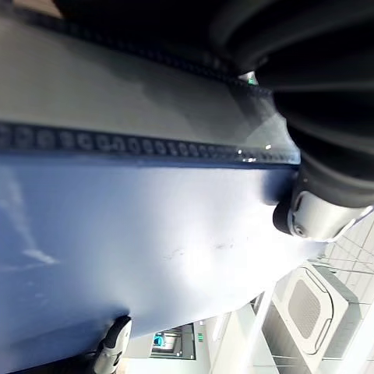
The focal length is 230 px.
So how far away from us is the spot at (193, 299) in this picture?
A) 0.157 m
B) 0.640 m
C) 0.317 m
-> A
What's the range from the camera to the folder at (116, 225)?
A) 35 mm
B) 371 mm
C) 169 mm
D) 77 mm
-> D
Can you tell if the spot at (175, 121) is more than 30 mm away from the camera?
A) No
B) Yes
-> B
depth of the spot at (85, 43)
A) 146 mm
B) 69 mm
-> B
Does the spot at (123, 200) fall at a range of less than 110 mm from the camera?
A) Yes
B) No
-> A
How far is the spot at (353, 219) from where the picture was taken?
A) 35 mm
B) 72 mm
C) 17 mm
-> B
